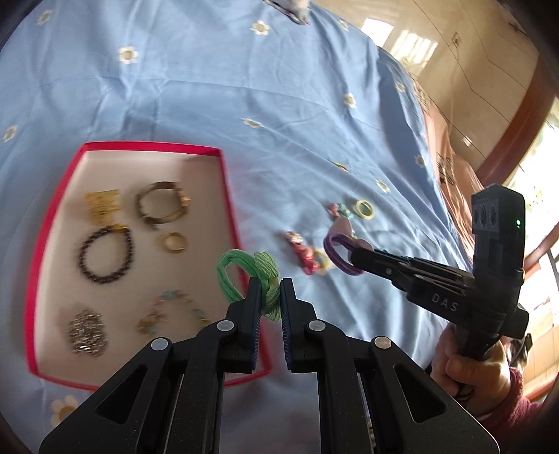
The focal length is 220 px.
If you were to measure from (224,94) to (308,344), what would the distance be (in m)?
0.488

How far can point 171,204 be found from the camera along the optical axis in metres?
0.231

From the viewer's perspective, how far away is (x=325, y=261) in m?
0.264

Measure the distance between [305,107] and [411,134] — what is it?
40.5 cm

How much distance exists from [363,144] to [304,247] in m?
0.468

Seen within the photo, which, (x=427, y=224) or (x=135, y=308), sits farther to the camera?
(x=427, y=224)

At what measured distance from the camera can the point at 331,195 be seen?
0.349m

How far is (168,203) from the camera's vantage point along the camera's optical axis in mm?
231

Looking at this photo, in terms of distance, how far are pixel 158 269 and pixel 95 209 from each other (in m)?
0.098

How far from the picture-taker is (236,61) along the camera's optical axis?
0.387 metres

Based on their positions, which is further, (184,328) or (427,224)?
(427,224)

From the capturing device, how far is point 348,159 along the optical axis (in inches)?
18.91

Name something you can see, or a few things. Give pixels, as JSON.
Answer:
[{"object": "bangle", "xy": [162, 206]}, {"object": "dark bead bracelet", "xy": [105, 257]}, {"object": "green tie", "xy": [245, 276]}, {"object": "gold ring", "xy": [173, 242]}, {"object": "pastel bead bracelet", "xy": [175, 311]}, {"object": "silver chain", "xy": [87, 332]}]

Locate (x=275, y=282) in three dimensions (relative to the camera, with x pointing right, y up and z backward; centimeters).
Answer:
(0.4, -3.0, -12.1)

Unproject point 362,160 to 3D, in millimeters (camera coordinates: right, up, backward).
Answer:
(248, 187, -520)

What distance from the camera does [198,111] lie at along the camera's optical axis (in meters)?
0.364

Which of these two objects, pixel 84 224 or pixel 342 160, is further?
pixel 342 160

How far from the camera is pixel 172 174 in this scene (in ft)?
0.850
